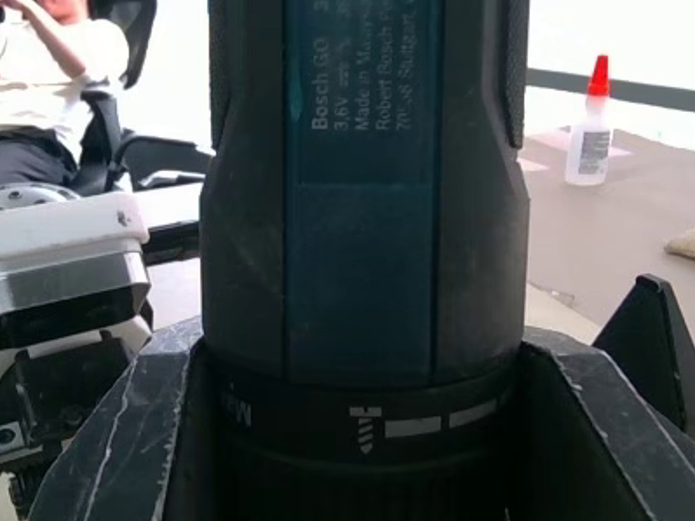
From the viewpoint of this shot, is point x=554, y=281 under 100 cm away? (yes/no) yes
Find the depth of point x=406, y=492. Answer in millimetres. roughly 74 mm
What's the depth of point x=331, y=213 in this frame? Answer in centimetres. roughly 6.8 cm
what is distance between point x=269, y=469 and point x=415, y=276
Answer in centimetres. roughly 2.7 cm
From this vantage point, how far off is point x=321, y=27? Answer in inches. roughly 2.6 in
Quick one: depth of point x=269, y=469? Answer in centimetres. roughly 7.6 cm
